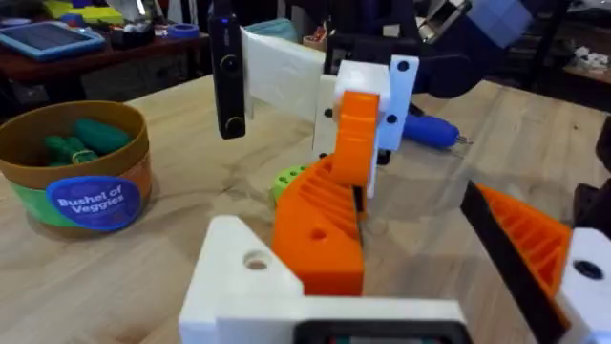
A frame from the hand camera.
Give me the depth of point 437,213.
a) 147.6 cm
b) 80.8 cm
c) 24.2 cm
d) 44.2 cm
d
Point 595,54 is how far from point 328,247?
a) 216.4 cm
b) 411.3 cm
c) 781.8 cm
a
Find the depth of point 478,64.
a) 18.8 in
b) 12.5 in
b
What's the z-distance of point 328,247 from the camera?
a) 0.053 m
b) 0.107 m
b
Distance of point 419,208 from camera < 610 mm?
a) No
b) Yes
b
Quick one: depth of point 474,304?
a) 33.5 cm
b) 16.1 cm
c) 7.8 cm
a
